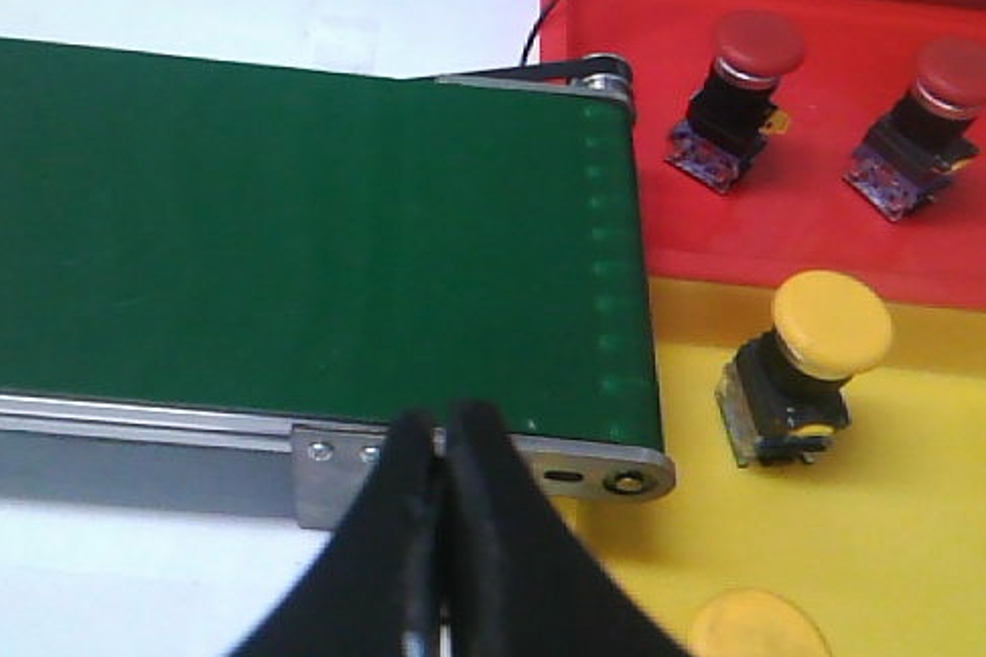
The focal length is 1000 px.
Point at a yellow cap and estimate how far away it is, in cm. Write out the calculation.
Location: (832, 321)
Opposite edges: (807, 273), (856, 371)
Span in the image = √((856 - 807)² + (371 - 273)²) = 110 px
True span ≈ 3.5 cm
Distance from the camera = focal length × true span / span in the image = 1000 × 3.5 / 110 = 31.8 cm
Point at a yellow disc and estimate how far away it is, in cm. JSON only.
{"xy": [751, 635], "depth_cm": 25.4}
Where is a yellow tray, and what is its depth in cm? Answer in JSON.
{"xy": [936, 540], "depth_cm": 35.2}
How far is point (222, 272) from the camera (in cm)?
32.2
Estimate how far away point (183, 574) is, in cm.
32.8
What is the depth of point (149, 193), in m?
0.34
